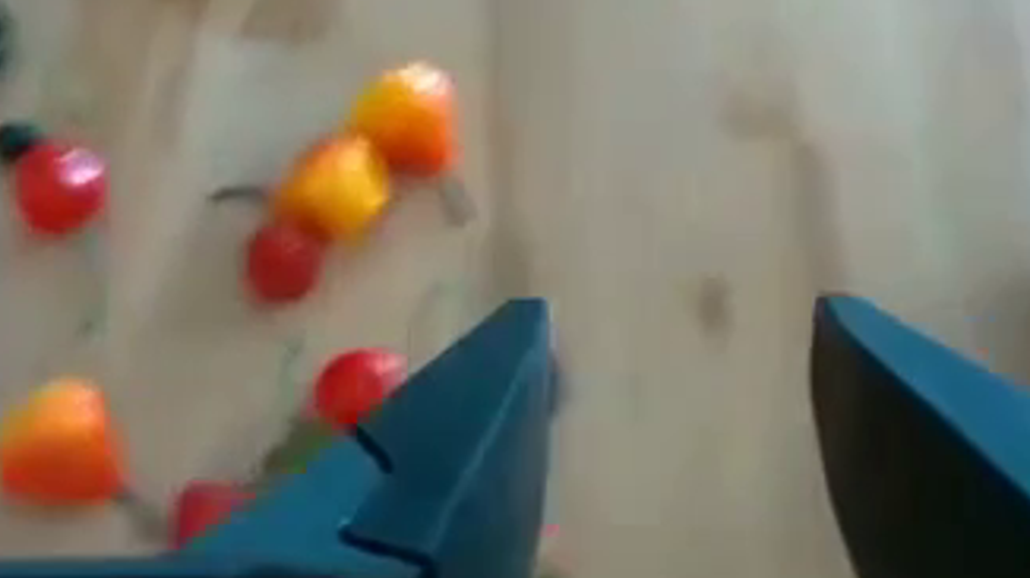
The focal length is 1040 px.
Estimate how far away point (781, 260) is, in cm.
35.0
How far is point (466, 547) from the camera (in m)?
0.069
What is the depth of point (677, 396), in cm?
31.6
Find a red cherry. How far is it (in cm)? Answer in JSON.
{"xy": [58, 172], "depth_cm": 28.3}
